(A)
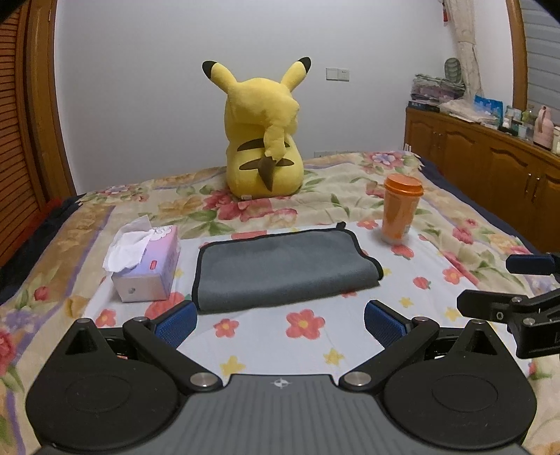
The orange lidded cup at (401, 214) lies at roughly 19 inches from the camera.
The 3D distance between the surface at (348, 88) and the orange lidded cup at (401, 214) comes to 59 inches.
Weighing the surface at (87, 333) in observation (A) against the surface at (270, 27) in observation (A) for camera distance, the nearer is the surface at (87, 333) in observation (A).
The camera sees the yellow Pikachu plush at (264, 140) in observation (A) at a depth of 26 inches.
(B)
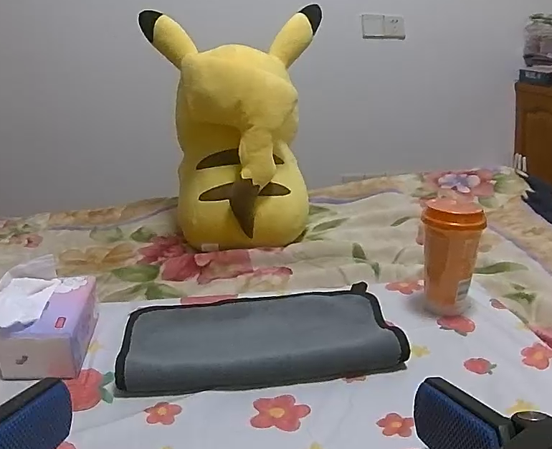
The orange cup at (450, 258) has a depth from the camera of 25 inches.
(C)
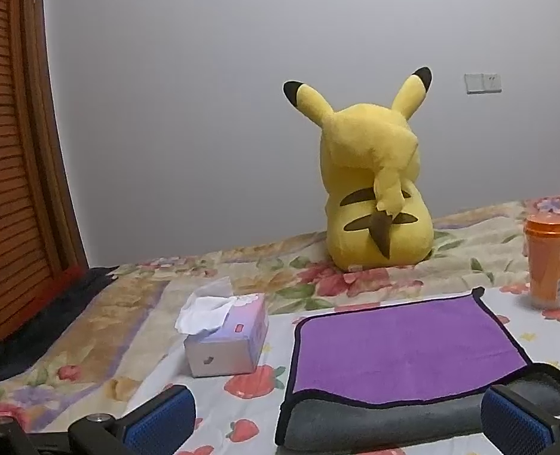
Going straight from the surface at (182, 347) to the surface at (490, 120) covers 68 inches.
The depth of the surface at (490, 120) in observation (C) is 71 inches.
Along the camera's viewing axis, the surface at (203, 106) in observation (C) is 76 inches out.
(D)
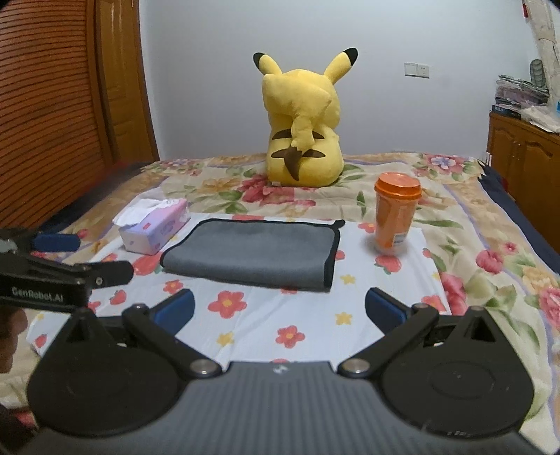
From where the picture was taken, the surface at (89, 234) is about 23 inches away.
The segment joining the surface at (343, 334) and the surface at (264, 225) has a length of 12 inches.
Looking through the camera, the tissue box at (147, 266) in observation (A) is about 14 inches away.
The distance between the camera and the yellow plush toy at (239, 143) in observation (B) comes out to 36 inches.
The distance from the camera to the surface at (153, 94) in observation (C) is 76 inches.
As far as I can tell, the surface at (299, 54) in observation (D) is 55 inches from the camera.
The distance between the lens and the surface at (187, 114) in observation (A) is 57 inches.
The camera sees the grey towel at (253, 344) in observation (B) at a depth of 22 inches.
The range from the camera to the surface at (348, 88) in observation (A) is 61 inches.
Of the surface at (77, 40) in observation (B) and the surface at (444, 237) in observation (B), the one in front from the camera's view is the surface at (444, 237) in observation (B).
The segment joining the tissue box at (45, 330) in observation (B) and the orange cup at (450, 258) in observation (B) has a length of 19 inches.
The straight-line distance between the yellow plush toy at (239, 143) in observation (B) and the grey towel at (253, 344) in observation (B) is 17 inches.
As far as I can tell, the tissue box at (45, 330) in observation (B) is 20 inches from the camera.
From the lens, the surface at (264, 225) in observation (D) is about 21 inches away.
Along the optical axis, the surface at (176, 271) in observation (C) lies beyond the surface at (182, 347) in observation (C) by 18 inches.
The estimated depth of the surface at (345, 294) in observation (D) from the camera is 15 inches.
